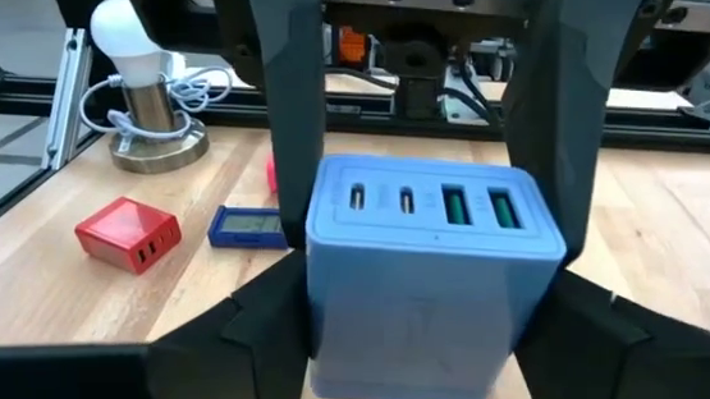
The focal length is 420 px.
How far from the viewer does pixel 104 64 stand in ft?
1.49

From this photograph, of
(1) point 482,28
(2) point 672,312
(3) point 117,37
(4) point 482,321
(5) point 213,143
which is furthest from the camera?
(5) point 213,143

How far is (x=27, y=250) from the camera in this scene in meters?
0.33

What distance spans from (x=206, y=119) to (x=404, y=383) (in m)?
0.45

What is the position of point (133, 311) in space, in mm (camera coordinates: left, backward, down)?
(147, -280, 75)

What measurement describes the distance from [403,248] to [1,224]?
0.41 meters

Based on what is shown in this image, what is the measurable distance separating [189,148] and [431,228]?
396 millimetres

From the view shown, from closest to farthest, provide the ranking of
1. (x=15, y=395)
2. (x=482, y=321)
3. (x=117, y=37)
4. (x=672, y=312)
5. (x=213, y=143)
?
(x=15, y=395), (x=482, y=321), (x=672, y=312), (x=117, y=37), (x=213, y=143)

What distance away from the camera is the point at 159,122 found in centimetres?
41.2

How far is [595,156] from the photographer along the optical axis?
7.9 cm

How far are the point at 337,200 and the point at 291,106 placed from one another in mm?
22

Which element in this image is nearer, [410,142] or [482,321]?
[482,321]

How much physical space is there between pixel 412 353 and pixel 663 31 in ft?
0.44

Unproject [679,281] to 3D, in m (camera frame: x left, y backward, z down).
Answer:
(-0.241, -0.300, 0.061)

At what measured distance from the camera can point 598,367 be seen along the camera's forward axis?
64 millimetres

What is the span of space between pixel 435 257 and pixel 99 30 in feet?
1.30

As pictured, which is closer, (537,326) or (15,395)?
(15,395)

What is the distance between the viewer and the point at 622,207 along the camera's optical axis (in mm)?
371

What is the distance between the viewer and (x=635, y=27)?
0.327 ft

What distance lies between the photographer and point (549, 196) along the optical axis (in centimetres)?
8.1

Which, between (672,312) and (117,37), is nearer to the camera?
(672,312)

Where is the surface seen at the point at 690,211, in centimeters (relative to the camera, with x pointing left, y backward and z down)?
(-30.6, -36.8, 1.1)

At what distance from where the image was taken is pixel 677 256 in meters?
0.32
